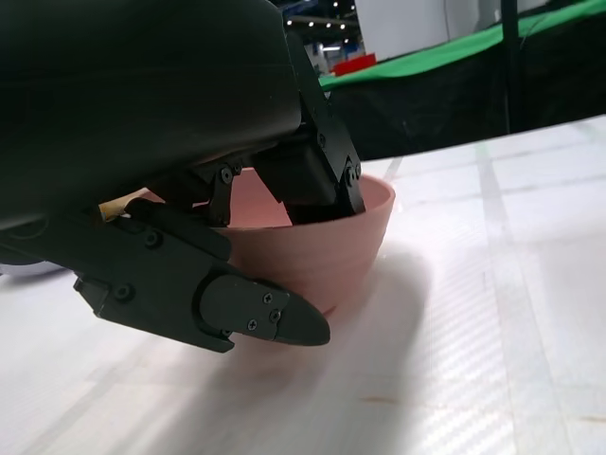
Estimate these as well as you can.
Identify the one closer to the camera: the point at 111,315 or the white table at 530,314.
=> the point at 111,315
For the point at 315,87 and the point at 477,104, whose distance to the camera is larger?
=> the point at 477,104
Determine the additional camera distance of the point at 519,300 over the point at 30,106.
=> 10.0 cm
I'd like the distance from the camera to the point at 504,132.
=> 70.6 cm
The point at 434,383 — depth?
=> 12.4 cm
